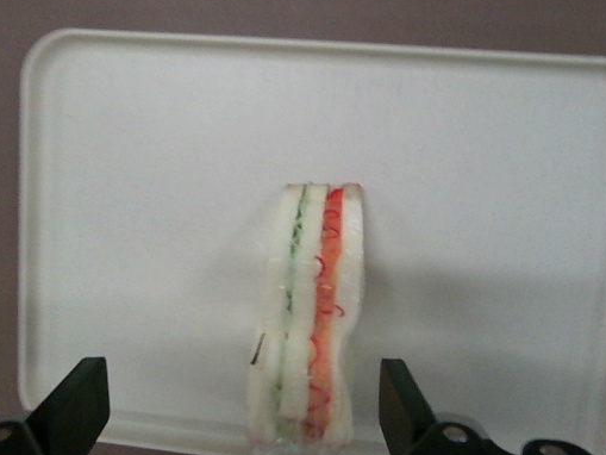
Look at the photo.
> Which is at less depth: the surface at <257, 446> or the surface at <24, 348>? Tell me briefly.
The surface at <257, 446>, it seems.
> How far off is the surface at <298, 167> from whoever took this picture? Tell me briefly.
About 281mm from the camera.
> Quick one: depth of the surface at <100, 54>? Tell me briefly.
About 278mm.
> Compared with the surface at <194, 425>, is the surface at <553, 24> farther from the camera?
No.
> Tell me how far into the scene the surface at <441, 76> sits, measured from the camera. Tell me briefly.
Roughly 270mm.
